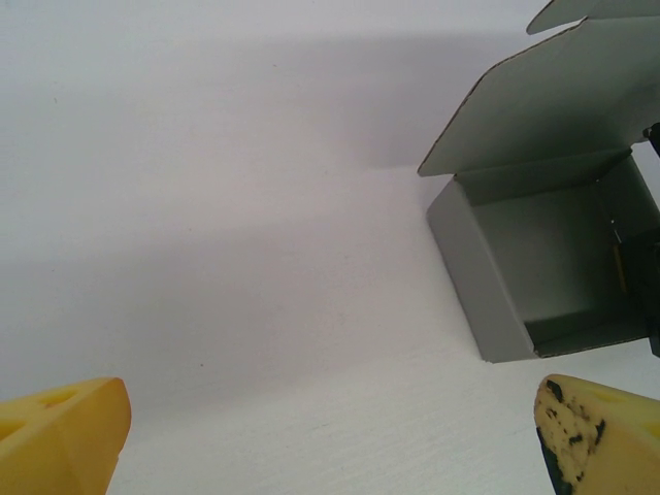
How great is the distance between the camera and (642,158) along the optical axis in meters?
0.339

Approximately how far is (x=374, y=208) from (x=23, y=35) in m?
0.259

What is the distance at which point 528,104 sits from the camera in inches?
7.20

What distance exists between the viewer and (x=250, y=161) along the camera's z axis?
26.1cm

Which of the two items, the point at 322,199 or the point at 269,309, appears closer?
the point at 269,309

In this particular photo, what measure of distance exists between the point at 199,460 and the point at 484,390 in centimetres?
15.7

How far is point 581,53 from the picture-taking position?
6.26 inches

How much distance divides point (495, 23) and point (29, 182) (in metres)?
0.396

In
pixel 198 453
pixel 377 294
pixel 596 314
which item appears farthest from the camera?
pixel 596 314

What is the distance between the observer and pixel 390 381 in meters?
0.222

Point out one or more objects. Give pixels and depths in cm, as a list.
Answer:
- box [536, 278]: 26.8 cm

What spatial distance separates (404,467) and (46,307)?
0.654 feet

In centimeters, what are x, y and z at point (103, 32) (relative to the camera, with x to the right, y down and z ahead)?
(-15.6, -15.0, 27.9)

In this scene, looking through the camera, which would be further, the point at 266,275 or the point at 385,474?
the point at 266,275

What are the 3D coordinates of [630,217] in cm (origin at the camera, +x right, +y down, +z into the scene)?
(21.3, -2.1, 28.0)

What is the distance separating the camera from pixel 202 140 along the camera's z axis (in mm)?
260

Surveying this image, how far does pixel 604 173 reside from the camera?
28.9 cm

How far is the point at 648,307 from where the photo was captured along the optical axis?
225mm
